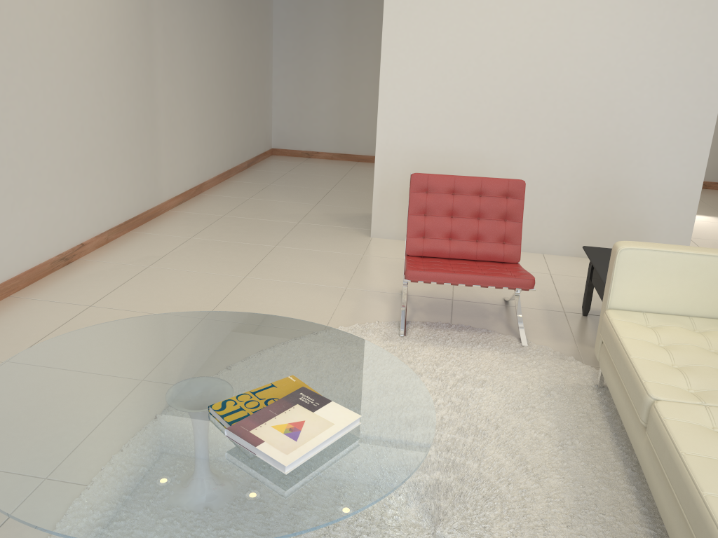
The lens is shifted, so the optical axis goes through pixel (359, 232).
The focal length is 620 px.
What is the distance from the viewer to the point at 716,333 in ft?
8.70

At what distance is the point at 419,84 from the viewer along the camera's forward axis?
15.8 ft

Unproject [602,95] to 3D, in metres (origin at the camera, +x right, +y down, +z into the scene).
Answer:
(1.81, -1.02, 4.61)

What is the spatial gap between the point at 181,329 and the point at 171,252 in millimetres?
2216

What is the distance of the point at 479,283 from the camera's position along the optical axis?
10.9 ft

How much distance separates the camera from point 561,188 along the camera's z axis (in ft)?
15.9

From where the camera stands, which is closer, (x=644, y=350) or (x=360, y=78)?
(x=644, y=350)

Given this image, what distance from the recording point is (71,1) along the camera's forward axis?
406cm

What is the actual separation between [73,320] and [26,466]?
1900 millimetres

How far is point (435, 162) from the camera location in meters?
4.95

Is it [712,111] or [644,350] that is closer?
[644,350]

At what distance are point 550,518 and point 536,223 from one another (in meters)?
3.10

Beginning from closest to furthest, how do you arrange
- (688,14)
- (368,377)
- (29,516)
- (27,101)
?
(29,516) < (368,377) < (27,101) < (688,14)

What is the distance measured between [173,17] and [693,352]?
191 inches

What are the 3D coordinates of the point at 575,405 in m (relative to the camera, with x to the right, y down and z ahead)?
(0.99, 0.80, 2.85)

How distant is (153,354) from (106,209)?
108 inches

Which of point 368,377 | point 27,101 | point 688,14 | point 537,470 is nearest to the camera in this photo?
point 368,377

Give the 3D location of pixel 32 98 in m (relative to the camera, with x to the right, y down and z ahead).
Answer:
(-1.99, -0.82, 3.78)

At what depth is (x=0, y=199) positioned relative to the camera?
3.59 meters

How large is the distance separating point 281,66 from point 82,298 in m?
5.37

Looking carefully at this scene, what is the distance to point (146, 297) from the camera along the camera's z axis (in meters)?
3.81

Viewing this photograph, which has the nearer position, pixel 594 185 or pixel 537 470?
pixel 537 470

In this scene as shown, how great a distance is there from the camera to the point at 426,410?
2.05m
